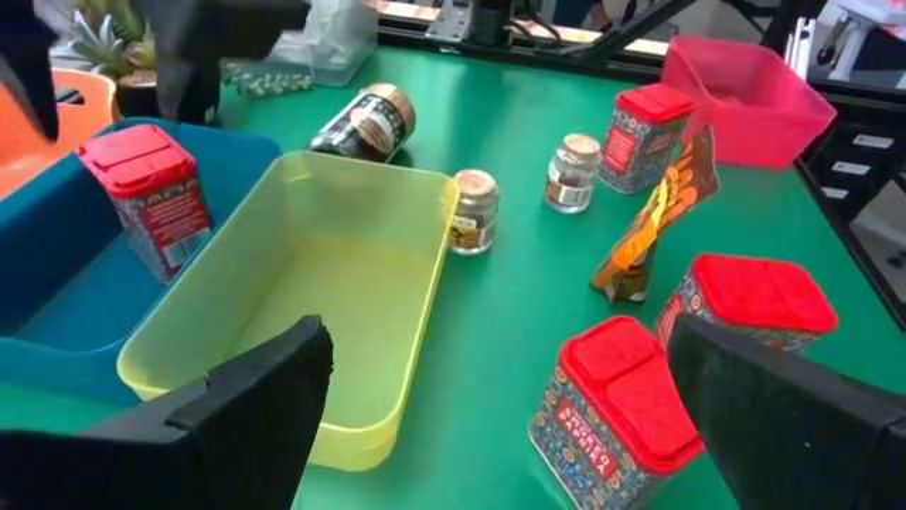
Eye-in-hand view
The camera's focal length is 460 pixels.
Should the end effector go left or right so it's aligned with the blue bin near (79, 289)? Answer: left
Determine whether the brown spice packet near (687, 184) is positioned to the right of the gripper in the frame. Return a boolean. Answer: true
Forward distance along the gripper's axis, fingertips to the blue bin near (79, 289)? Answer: 177 mm
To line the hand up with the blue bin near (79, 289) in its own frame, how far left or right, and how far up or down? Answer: left 260 mm, down 65 mm
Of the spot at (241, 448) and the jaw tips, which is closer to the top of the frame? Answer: the jaw tips
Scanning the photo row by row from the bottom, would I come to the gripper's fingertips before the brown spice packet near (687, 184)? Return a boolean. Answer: true
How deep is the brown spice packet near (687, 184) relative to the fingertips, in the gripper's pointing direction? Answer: 164 mm
